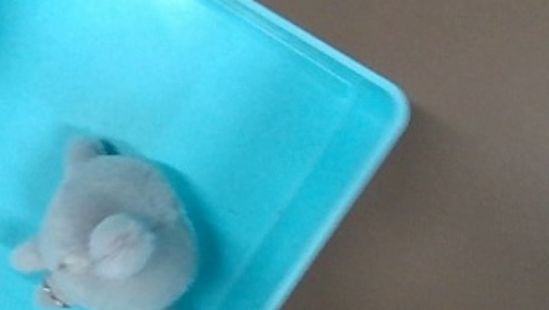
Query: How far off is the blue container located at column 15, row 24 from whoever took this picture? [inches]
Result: 16.2
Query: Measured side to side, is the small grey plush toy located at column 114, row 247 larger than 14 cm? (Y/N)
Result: N
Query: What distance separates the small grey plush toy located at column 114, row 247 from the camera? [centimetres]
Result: 34.7
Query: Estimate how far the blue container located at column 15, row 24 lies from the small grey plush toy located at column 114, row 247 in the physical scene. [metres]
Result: 0.156
